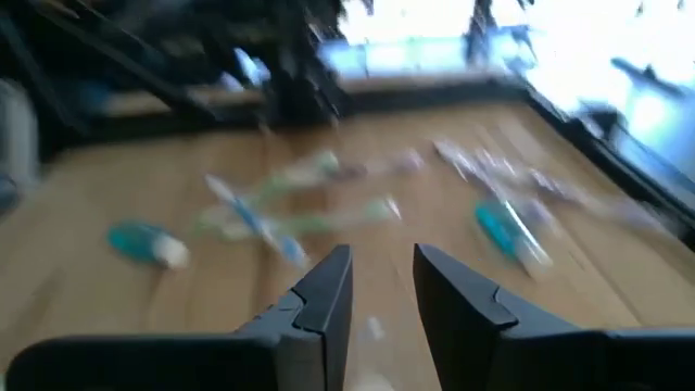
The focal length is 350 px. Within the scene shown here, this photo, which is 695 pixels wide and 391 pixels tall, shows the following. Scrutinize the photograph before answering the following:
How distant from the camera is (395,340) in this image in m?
0.273

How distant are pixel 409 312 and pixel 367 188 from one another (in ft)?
0.555

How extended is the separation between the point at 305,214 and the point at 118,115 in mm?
415

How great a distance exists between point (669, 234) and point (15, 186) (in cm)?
75.8

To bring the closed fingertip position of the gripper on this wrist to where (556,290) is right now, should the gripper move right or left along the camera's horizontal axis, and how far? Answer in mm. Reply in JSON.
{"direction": "right", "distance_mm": 162}

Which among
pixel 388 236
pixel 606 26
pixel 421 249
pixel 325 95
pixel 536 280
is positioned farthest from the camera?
pixel 606 26

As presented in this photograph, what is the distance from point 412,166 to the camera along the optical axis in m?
0.450

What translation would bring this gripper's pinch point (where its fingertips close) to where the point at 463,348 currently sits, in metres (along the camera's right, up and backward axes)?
(0.011, -0.012, 0.039)

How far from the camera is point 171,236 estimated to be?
37.7cm

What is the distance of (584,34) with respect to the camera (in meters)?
2.948

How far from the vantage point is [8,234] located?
0.395 meters

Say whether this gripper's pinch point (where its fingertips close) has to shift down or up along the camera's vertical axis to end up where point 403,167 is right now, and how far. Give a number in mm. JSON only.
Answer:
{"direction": "up", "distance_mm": 54}

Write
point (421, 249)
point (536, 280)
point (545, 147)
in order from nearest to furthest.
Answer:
1. point (421, 249)
2. point (536, 280)
3. point (545, 147)

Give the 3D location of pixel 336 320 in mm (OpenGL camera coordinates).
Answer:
(-4, -25, -69)

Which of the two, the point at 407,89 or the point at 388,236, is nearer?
the point at 388,236

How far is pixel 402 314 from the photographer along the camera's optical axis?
0.952 feet

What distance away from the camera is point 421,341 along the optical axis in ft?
0.889

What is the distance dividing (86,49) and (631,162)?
0.698 meters

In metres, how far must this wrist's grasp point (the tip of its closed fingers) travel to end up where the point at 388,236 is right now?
0.252

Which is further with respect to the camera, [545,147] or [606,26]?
[606,26]

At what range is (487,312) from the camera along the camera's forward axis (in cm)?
6.3

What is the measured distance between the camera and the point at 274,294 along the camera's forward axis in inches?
12.31

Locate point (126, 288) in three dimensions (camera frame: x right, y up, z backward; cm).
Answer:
(-21.4, -8.7, -32.8)

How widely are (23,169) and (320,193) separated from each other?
0.406 m

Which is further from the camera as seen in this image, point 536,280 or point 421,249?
point 536,280

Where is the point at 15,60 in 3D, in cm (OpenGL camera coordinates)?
(-43.6, 17.4, -44.8)

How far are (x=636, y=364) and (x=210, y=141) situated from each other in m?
0.563
